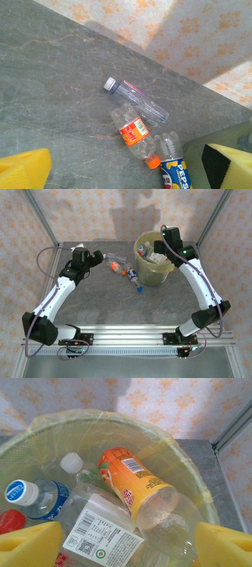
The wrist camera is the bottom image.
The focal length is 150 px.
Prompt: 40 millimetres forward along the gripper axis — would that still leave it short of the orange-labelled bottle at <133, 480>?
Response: Yes

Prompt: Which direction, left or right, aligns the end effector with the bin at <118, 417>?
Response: Left

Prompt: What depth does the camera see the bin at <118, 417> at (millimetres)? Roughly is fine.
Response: 218 millimetres

